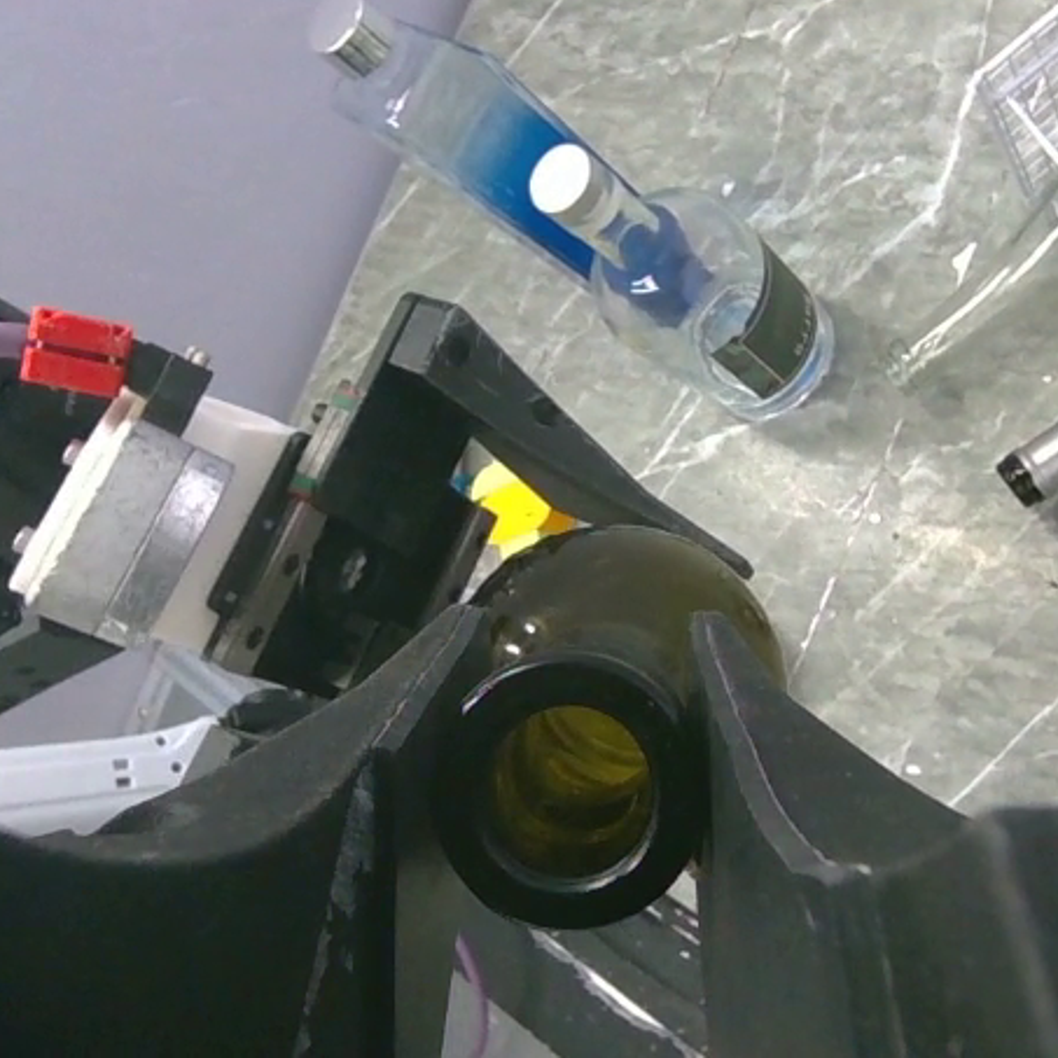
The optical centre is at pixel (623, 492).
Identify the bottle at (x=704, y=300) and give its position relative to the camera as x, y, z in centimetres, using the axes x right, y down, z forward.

(4.2, -10.0, 52.5)

